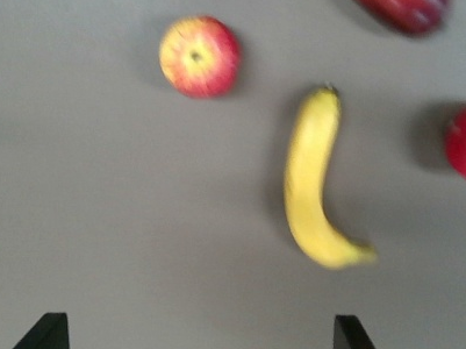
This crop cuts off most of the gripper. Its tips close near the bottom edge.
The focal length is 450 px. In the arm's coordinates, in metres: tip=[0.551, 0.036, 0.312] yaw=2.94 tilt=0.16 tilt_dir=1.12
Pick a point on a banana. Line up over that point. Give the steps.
Banana: at (315, 182)
Going straight down, the gripper lands at: (230, 155)
Offset right in the picture ≈ 0.083 m
Offset up in the picture ≈ -0.019 m
Picture right, in the arm's axes = (cos(yaw), sin(yaw)) = (cos(2.94), sin(2.94)) = (-0.980, 0.200)
Picture up, in the arm's axes = (-sin(yaw), cos(yaw)) = (-0.200, -0.980)
Move = offset right · picture right + offset up · picture up = 0.083 · (-0.980, 0.200) + (-0.019) · (-0.200, -0.980) = (-0.078, 0.035) m
Goal = tip + move = (0.551, 0.036) + (-0.078, 0.035) = (0.473, 0.071) m
Distance to move = √((-0.078)² + 0.035²) = 0.085 m
Lined up to begin with (within 0.02 m)? 0.085 ≥ 0.02, so no
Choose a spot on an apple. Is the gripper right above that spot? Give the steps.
Apple: at (199, 57)
Going straight down, the gripper lands at: (230, 155)
Offset right in the picture ≈ -0.022 m
Offset up in the picture ≈ 0.100 m
Picture right, in the arm's axes = (cos(yaw), sin(yaw)) = (cos(2.94), sin(2.94)) = (-0.980, 0.200)
Picture up, in the arm's axes = (-sin(yaw), cos(yaw)) = (-0.200, -0.980)
Move = offset right · picture right + offset up · picture up = -0.022 · (-0.980, 0.200) + 0.100 · (-0.200, -0.980) = (0.002, -0.102) m
Goal = tip + move = (0.551, 0.036) + (0.002, -0.102) = (0.553, -0.066) m
Distance to move = √(0.002² + (-0.102)²) = 0.102 m
Lined up (within 0.02 m)? 0.102 ≥ 0.02, so no
